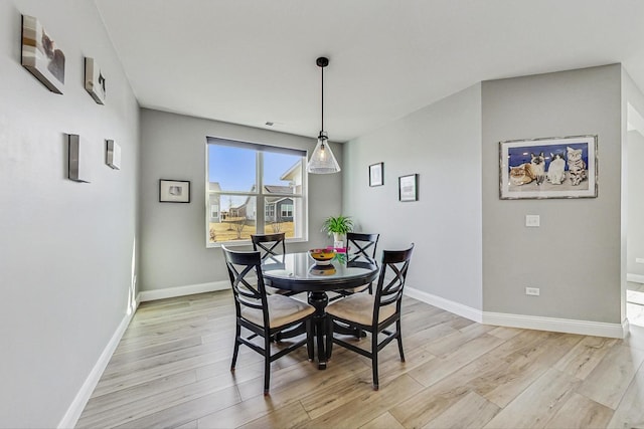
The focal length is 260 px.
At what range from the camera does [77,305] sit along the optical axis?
5.09ft

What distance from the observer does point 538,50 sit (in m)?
2.29

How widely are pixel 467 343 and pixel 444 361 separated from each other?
456mm

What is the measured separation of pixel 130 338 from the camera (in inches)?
99.3

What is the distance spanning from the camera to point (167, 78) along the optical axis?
2773mm

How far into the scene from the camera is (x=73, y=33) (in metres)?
1.51

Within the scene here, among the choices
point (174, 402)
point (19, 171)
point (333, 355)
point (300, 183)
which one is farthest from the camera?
point (300, 183)

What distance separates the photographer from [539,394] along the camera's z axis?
175 centimetres

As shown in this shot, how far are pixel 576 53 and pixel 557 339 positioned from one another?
2644 millimetres

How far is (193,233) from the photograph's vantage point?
3889mm

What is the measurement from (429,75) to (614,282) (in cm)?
271

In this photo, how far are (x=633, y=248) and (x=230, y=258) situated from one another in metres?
6.20

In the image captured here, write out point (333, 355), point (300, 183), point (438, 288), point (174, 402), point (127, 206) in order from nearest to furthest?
point (174, 402) < point (333, 355) < point (127, 206) < point (438, 288) < point (300, 183)

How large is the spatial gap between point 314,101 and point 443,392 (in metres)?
3.22

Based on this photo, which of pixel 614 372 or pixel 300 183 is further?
pixel 300 183

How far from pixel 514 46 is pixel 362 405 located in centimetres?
307

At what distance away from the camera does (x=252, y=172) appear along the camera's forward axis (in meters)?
4.44

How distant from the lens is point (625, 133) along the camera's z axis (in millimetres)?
2537

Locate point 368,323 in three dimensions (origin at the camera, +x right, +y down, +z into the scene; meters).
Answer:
(0.34, 0.80, 1.91)

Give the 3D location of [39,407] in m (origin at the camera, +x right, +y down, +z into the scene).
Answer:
(-1.27, 0.87, 1.17)

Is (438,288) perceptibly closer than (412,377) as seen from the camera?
No

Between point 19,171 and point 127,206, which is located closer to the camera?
point 19,171

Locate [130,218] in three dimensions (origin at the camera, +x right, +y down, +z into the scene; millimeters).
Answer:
(-2164, 45, 2932)
